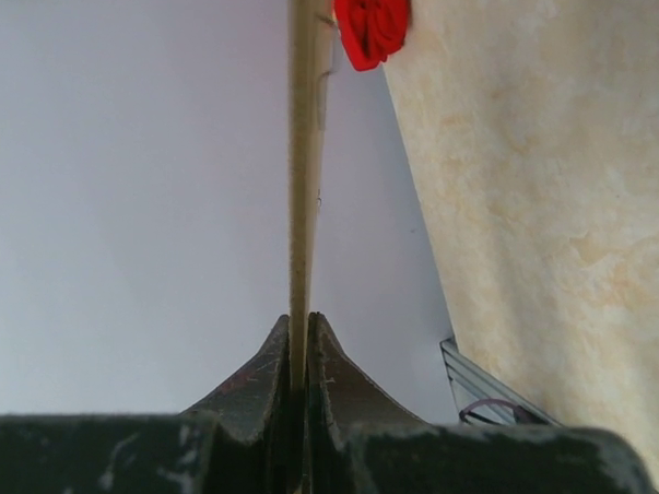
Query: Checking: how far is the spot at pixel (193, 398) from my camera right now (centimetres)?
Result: It's 74.5 cm away.
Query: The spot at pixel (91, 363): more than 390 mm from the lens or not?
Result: yes
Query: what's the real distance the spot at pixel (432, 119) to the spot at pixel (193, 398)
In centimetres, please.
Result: About 55.0 cm.
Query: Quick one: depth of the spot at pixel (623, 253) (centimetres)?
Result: About 38.5 cm from the camera.
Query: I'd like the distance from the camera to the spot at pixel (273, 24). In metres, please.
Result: Estimated at 0.688 m.
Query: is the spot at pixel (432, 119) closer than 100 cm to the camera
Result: yes
